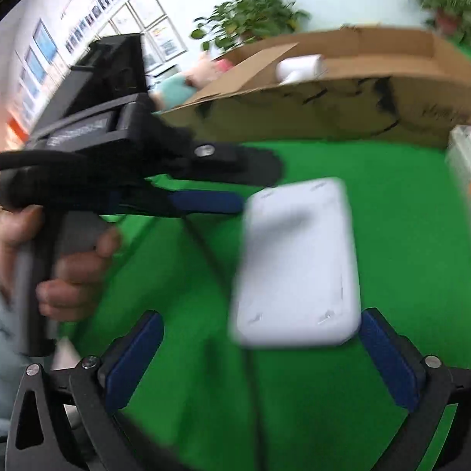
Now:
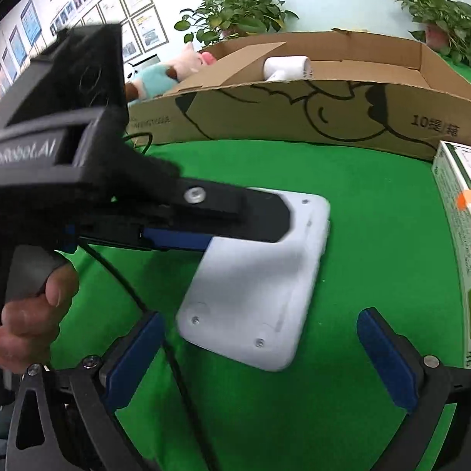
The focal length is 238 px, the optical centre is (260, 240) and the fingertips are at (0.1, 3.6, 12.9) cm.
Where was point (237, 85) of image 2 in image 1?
[251, 90]
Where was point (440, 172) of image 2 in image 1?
[453, 160]
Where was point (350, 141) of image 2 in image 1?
[364, 136]
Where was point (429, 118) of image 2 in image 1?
[439, 106]
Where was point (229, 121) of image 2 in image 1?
[246, 126]
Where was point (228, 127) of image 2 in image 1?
[246, 131]
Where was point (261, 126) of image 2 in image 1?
[277, 126]
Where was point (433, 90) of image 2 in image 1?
[437, 79]
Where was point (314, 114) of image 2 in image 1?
[326, 113]
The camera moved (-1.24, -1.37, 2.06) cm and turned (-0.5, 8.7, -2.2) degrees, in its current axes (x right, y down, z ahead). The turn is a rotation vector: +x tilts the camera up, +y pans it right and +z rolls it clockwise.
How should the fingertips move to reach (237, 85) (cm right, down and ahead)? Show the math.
In image 1: (251, 90)
Lens distortion: too large to triangulate
Depth by eye: about 17.9 cm
Right of the camera: about -2.1 cm
Down from the camera: about -13.9 cm
Offset = (right, down, depth) - fingertips = (-2.1, -13.9, 17.9) - (0.1, 3.6, 12.9) = (-2.2, -17.5, 5.0) cm
Between the fingers? no
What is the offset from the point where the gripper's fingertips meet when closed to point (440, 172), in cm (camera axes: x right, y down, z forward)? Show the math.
In image 1: (453, 160)
Lens distortion: too large to triangulate
Depth by eye: about 14.7 cm
Right of the camera: about 14.8 cm
Down from the camera: about -5.6 cm
Offset = (right, down, depth) - fingertips = (14.8, -5.6, 14.7) - (0.1, 3.6, 12.9) = (14.7, -9.2, 1.8) cm
Between the fingers? no
